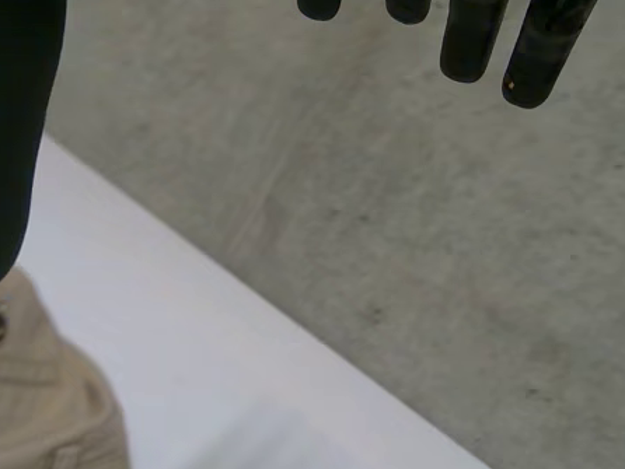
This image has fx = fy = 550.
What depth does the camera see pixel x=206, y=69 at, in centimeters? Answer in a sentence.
Relative to the camera, pixel x=206, y=69 sits at a depth of 75.2 cm.
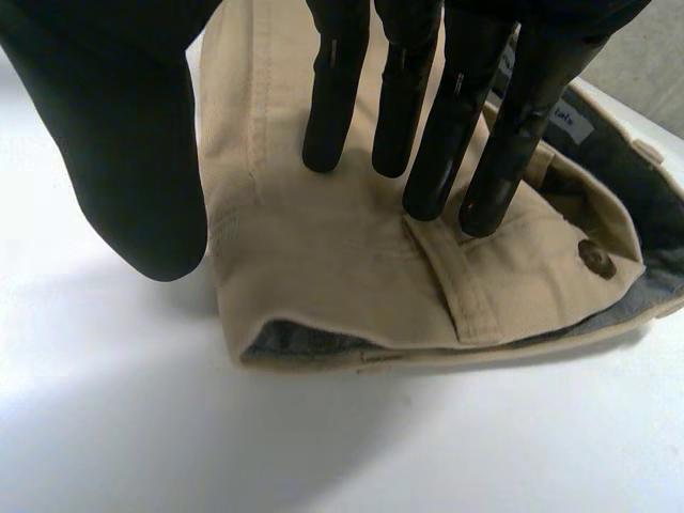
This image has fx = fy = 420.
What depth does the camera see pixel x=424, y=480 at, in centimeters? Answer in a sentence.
Relative to the camera, pixel x=424, y=480 sits at a depth of 10.8 cm.
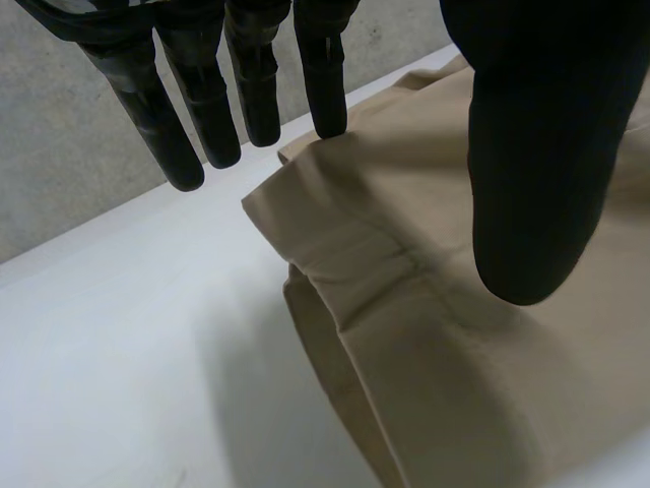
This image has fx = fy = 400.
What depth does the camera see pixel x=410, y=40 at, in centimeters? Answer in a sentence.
Relative to the camera, pixel x=410, y=40 sits at a depth of 74.1 cm.
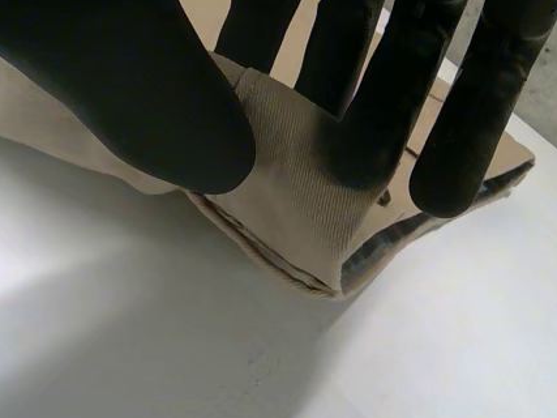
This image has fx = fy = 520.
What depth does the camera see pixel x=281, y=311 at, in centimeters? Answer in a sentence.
Relative to the camera, pixel x=281, y=311 sits at a depth of 20.7 cm.
